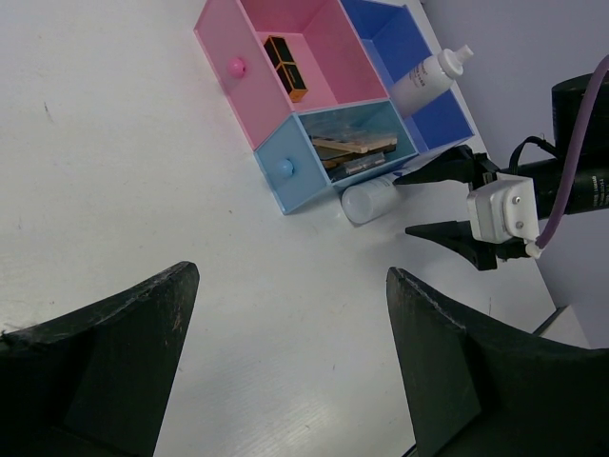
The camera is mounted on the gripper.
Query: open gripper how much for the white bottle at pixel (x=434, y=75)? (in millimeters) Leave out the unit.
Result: 43
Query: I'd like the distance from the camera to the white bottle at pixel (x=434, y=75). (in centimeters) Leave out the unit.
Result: 41.9
